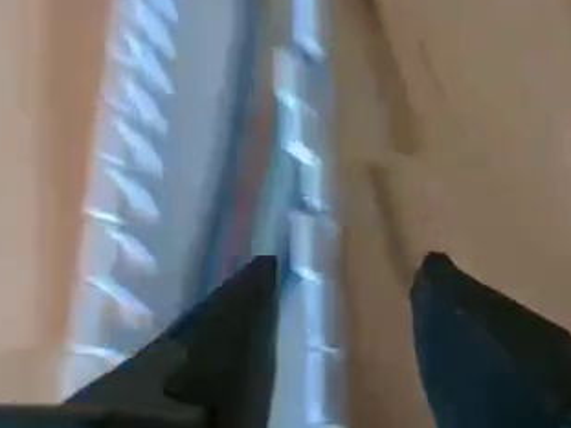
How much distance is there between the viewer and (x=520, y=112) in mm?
190

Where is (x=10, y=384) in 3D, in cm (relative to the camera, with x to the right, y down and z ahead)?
(-7.6, 4.7, 16.7)

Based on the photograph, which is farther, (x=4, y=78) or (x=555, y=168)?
(x=4, y=78)

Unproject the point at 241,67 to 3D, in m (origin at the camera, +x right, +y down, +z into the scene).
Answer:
(-0.015, -0.051, 0.202)

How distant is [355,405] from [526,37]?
0.135 meters

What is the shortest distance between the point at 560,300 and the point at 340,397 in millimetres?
67

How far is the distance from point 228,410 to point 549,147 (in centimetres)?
14.9

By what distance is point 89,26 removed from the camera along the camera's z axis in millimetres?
215

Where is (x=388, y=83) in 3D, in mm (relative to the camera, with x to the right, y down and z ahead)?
(34, -44, 197)

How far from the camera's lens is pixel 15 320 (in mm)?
174

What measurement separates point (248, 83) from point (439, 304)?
4.95 inches

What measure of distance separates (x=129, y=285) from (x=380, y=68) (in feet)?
0.353

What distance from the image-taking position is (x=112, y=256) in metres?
0.179

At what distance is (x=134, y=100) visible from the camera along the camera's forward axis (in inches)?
7.88

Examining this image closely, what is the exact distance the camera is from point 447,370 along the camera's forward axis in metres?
0.094

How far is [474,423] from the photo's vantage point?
83 mm

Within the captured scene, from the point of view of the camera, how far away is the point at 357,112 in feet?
0.635

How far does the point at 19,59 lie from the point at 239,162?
94mm

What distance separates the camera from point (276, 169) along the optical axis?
0.610 ft
